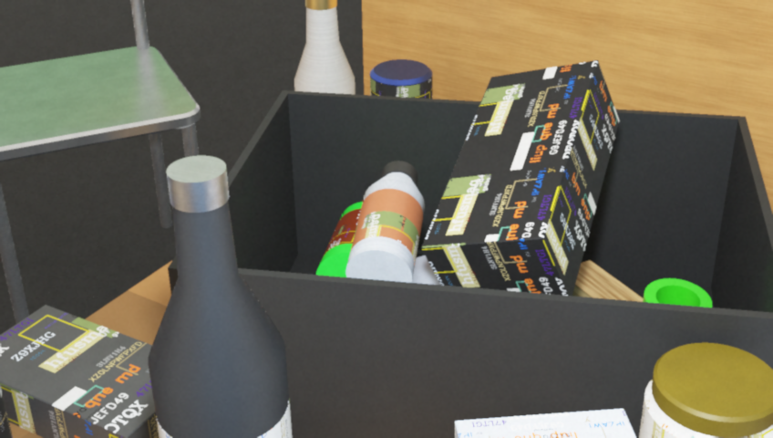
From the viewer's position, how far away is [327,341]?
71.8cm

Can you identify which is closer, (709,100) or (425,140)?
(425,140)

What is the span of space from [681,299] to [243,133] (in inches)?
94.62

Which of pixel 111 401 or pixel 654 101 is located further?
pixel 654 101

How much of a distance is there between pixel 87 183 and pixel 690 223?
216.8 cm

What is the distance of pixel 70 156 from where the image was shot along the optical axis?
9.802 feet

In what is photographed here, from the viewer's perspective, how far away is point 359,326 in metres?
0.707

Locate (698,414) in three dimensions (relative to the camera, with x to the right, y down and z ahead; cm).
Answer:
(17.4, 10.9, 60.3)

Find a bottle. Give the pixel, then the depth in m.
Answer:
(388, 227), 0.797 m

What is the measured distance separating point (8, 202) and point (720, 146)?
2231mm

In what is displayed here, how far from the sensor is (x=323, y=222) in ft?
3.348

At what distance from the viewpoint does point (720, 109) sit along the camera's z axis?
41.68 inches

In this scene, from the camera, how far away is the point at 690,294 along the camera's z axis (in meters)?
0.794

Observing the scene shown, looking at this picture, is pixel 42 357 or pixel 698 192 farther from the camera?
pixel 698 192

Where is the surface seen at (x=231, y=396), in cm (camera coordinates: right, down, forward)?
(-8.2, 9.4, 57.3)

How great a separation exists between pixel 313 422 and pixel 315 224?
0.301 meters

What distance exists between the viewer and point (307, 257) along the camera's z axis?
1.037m

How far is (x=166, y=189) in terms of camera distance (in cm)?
259.2
